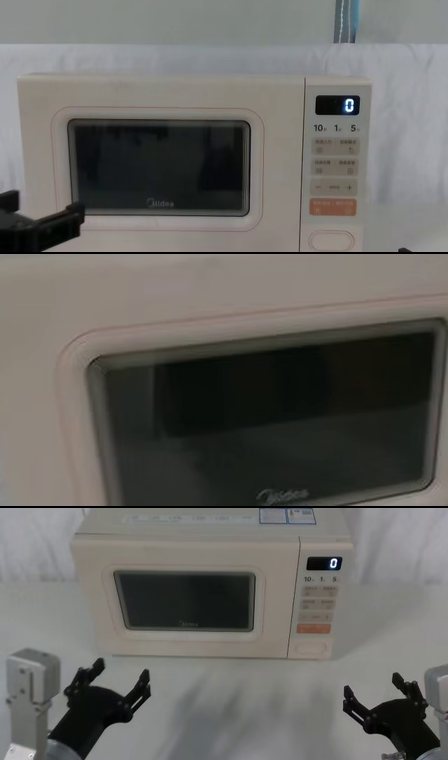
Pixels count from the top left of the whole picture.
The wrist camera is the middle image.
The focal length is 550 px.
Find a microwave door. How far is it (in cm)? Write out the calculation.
Position in the image: (260, 436)
Endpoints: (100, 453), (437, 412)
Size in pixels = √((437 - 100)² + (453 - 412)²) = 339 px
Actual size ≈ 22.5 cm
Distance = focal length · actual size / size in pixels = 550 · 22.5 / 339 = 36.5 cm
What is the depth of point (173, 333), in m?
0.298
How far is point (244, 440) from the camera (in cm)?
34.5
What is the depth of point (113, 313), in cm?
28.5
